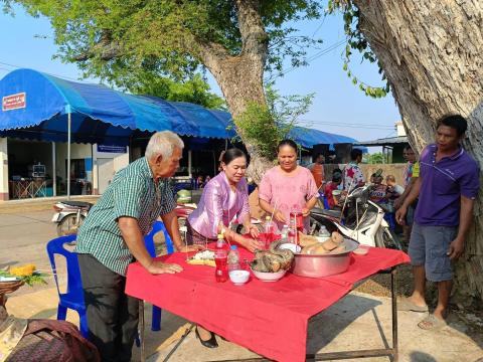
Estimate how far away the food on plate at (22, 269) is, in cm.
184.3
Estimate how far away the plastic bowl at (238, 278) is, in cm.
196.6
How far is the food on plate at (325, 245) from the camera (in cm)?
215.4
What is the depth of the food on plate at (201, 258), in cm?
242.3
